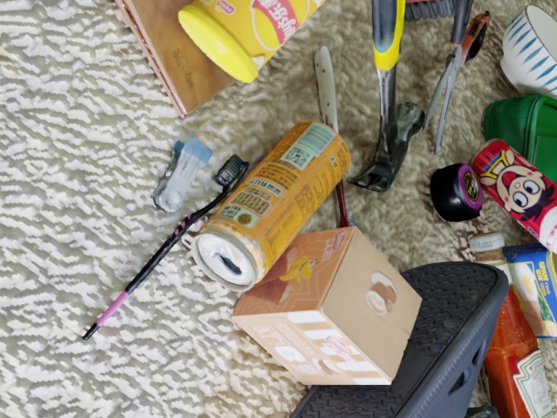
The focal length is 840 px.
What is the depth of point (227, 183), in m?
0.59
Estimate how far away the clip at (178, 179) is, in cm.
60.5
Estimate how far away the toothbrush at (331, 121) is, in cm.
73.7
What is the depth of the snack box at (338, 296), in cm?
63.8
